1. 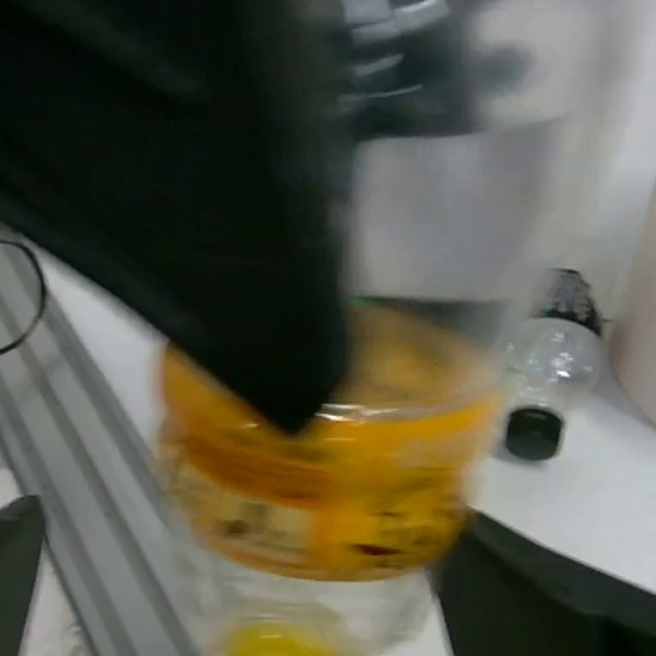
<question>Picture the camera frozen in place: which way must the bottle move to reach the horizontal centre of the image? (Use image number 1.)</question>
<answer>left</answer>
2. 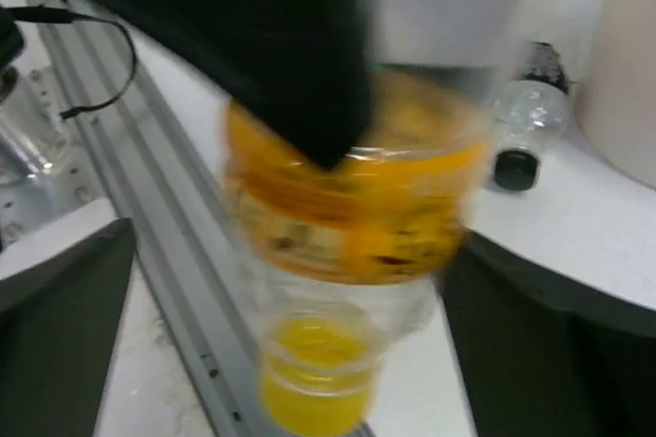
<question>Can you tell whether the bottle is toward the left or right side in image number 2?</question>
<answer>right</answer>
